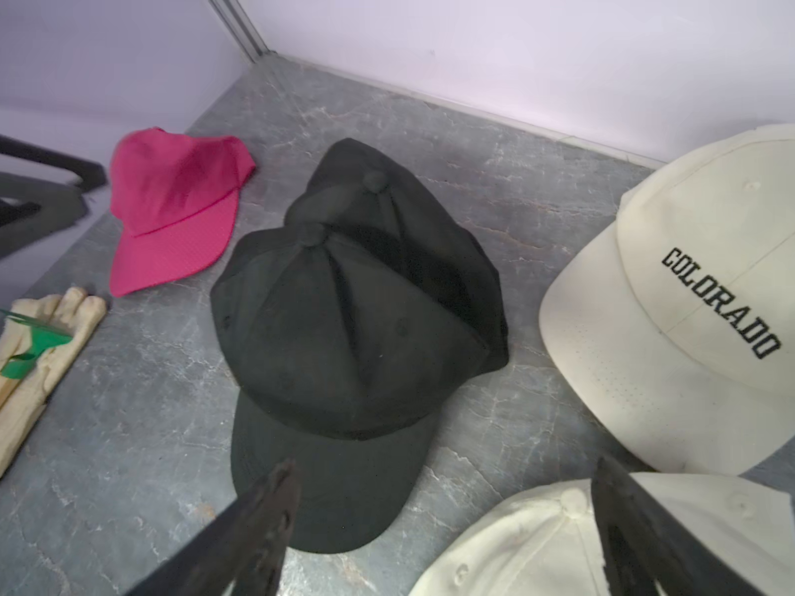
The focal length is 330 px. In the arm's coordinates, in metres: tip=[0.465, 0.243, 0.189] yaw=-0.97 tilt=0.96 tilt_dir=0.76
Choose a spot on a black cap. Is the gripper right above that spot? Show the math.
Black cap: at (351, 352)
Where the gripper would land: (493, 479)
Offset right in the image ≈ -0.053 m
Offset up in the image ≈ 0.050 m
Image right, in the arm's axes = (cos(yaw), sin(yaw)) = (cos(-0.97), sin(-0.97)) = (0.565, -0.825)
Image up, in the arm's axes = (-sin(yaw), cos(yaw)) = (0.825, 0.565)
Move = offset right × image right + offset up × image up = -0.053 × (0.565, -0.825) + 0.050 × (0.825, 0.565) = (0.011, 0.072) m
New position = tip + move = (0.465, 0.243) + (0.011, 0.072) = (0.476, 0.315) m
Distance to move = √(0.011² + 0.072²) = 0.073 m
Lined up (within 0.02 m)? 0.073 ≥ 0.02, so no
